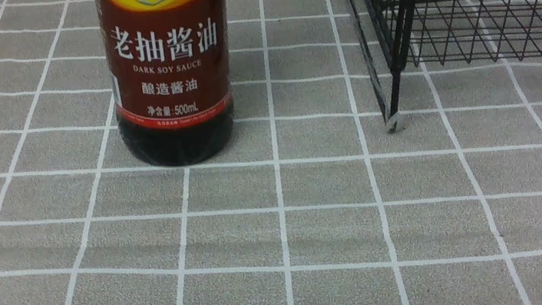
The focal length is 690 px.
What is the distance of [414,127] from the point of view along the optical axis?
0.394 meters

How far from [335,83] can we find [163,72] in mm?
136

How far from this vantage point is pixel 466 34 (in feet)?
1.554

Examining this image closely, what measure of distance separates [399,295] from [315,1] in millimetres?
281

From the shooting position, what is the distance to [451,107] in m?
0.408

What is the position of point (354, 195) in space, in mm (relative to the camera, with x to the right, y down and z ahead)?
(41, 22, 349)

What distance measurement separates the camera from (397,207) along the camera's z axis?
34.2 cm

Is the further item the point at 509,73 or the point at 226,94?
the point at 509,73

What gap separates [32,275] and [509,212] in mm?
225

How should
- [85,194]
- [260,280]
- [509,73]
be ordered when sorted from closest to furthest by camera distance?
1. [260,280]
2. [85,194]
3. [509,73]

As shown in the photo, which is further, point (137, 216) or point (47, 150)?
point (47, 150)

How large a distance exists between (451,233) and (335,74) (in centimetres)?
14.9

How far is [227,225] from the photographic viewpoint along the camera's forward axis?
1.091 feet

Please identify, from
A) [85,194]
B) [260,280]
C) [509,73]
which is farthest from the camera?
[509,73]

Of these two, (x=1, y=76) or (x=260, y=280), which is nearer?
(x=260, y=280)

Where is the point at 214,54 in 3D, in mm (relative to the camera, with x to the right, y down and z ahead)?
(-28, -48, 341)

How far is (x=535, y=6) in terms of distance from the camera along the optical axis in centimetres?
49.0

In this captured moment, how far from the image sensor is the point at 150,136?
1.172 ft

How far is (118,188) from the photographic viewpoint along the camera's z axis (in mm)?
355

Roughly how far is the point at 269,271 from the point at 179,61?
0.107 m

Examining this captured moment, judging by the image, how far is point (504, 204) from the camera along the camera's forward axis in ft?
1.122

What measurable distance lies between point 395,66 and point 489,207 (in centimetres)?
8.7

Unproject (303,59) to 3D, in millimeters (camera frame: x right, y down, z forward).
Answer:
(21, -60, 455)
